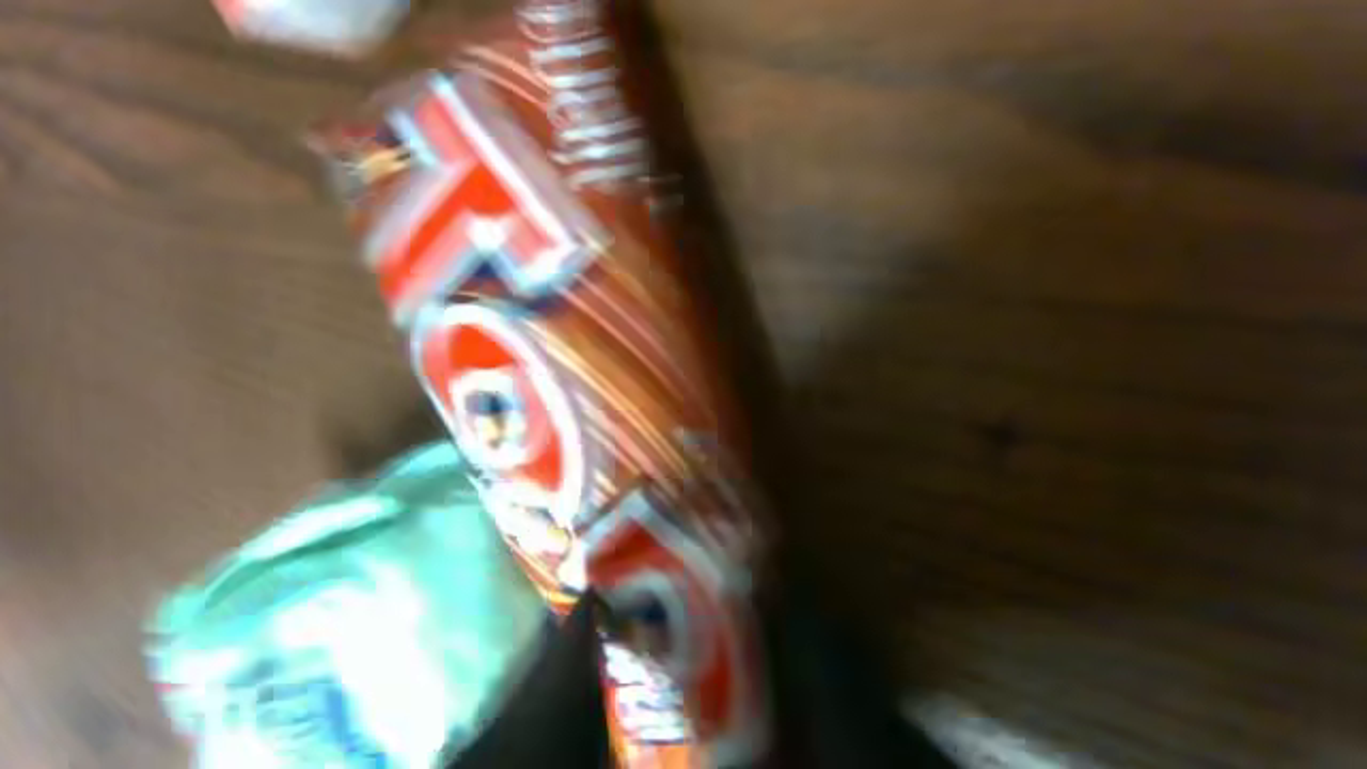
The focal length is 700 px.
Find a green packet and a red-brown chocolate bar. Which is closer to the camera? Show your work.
Green packet: pixel (344, 648), depth ≈ 10.4 cm
Red-brown chocolate bar: pixel (505, 184), depth ≈ 8.2 cm
Depths: 8.2 < 10.4
Closer to the camera: red-brown chocolate bar
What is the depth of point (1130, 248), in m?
0.069
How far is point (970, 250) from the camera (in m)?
0.077
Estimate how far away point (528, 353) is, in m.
0.083
